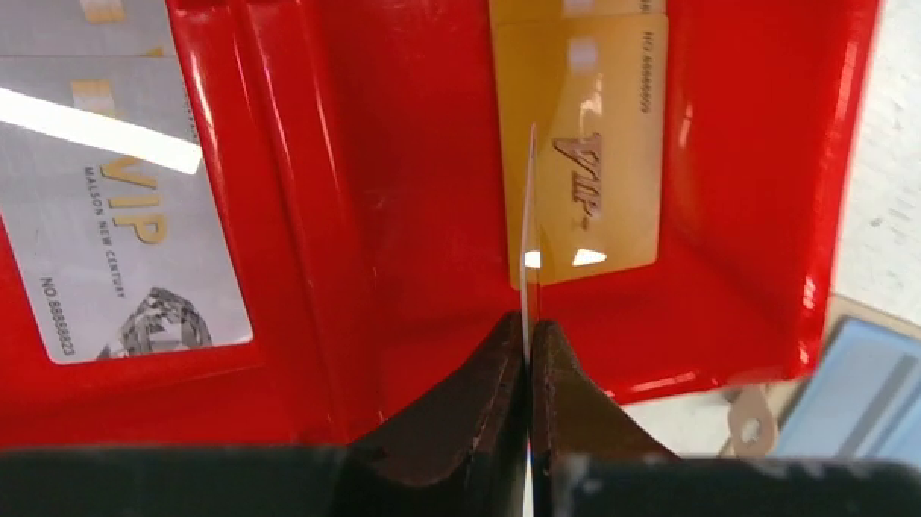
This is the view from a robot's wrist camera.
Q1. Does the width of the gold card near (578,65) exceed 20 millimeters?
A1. yes

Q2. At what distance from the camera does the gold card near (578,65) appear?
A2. Somewhere near 19.6 centimeters.

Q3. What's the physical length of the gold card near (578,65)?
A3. around 8.4 centimeters

